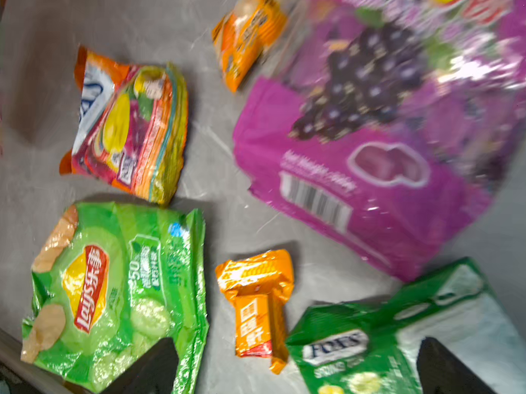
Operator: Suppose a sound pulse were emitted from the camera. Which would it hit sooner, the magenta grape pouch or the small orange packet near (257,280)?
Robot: the magenta grape pouch
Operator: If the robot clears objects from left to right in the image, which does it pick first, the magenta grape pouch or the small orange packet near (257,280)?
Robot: the small orange packet
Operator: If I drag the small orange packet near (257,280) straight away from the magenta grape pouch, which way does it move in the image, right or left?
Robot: left
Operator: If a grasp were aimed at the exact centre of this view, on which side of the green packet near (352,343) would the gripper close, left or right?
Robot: left
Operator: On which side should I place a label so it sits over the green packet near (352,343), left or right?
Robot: right
